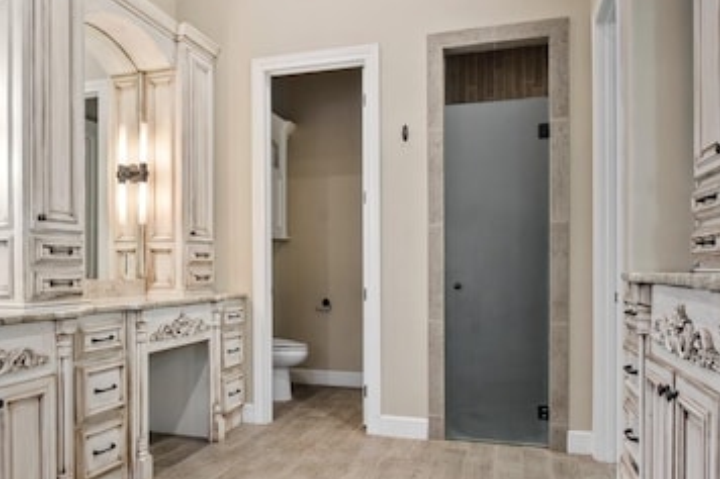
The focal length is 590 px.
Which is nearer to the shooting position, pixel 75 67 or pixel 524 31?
pixel 75 67

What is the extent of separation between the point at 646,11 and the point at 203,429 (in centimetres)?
301

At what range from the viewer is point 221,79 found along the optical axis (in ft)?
13.1

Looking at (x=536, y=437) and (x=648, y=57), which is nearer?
(x=648, y=57)

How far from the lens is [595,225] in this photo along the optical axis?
10.7 feet

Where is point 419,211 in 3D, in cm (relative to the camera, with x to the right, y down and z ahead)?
(34, -16, 358)

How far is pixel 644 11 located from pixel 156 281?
2.80m

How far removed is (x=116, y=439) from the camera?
2555 millimetres

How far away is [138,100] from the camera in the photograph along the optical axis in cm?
360

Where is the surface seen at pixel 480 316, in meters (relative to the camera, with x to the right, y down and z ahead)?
(0.70, 0.46, 3.56)

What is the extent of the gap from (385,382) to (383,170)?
1.29 metres

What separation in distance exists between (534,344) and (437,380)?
23.5 inches

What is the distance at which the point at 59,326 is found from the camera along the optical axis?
2.23m

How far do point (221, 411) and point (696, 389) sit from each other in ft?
8.97

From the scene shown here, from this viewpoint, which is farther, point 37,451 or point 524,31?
point 524,31

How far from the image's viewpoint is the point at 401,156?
143 inches

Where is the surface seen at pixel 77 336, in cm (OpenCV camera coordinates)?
(-118, 41, 237)

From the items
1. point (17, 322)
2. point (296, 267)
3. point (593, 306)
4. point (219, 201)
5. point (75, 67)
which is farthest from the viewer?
point (296, 267)

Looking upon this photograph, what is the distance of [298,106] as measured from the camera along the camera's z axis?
5.24 metres

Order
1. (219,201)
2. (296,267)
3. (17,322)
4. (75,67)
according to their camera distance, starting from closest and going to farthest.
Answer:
1. (17,322)
2. (75,67)
3. (219,201)
4. (296,267)

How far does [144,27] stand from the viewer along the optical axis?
3.29 m

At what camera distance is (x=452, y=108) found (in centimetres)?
362

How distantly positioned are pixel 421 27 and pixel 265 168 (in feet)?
4.17
